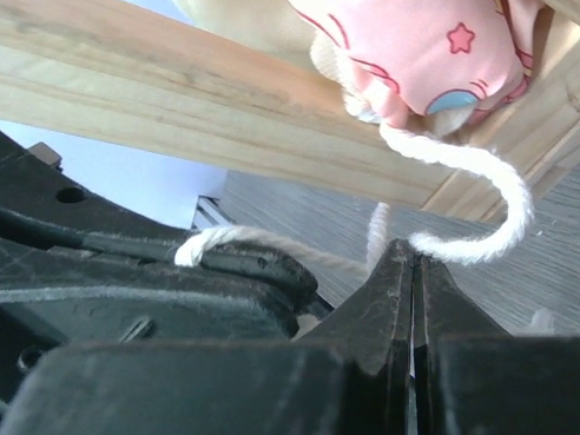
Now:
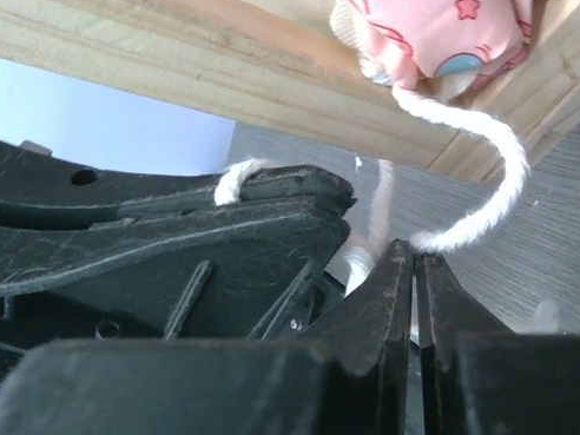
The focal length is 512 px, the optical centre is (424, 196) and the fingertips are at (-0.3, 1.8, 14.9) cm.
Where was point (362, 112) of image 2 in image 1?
[347, 152]
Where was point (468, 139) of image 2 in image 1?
[466, 178]
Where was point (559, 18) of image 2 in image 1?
[563, 47]
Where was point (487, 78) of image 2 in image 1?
[485, 113]
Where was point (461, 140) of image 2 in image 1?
[458, 179]
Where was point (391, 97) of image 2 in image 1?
[379, 136]
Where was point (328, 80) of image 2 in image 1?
[307, 119]
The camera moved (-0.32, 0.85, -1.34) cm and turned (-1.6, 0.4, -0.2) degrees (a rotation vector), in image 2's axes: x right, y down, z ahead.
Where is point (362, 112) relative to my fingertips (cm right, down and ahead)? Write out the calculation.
Same point in image 1: (347, 152)
Lens distortion: small
With the camera's turn undone = (347, 152) rotated by (1.6, -0.4, 0.2) degrees = (343, 137)
Parallax in y = 137 - 112 = 25 px
Pixels from centre = 137 - 196 = -59 px
Depth = (focal length × move down - pixels from centre × move ahead) / parallax = (512 × 0.85 - (-59) × (-1.34)) / 25 = (435.2 - 79.06) / 25 = 356.14 / 25 = 14.2 cm
Right of the camera = (x - centre x) × depth / focal length = (362 - 424) × 14.2 / 512 = -1.7 cm
Down from the camera = (y - centre y) × depth / focal length = (112 - 196) × 14.2 / 512 = -2.3 cm
From the fingertips = (right, down, depth) - fingertips = (-1.7, -2.3, 14.2) - (-0.3, 1.8, 14.9) = (-1.4, -4.1, -0.7) cm
If I closed now, would that point be between the fingertips? no
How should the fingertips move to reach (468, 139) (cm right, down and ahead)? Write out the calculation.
Same point in image 1: (466, 178)
Lens distortion: small
With the camera's turn undone = (466, 178) rotated by (1.6, -0.4, 0.2) degrees = (463, 164)
Parallax in y = 164 - 139 = 25 px
Pixels from centre = 164 - 196 = -32 px
Depth = (focal length × move down - pixels from centre × move ahead) / parallax = (512 × 0.85 - (-32) × (-1.34)) / 25 = (435.2 - 42.88) / 25 = 392.32 / 25 = 15.7 cm
Right of the camera = (x - centre x) × depth / focal length = (468 - 424) × 15.7 / 512 = 1.3 cm
Down from the camera = (y - centre y) × depth / focal length = (139 - 196) × 15.7 / 512 = -1.7 cm
From the fingertips = (right, down, depth) - fingertips = (1.3, -1.7, 15.7) - (-0.3, 1.8, 14.9) = (1.6, -3.5, 0.8) cm
If I closed now, would that point be between the fingertips? no
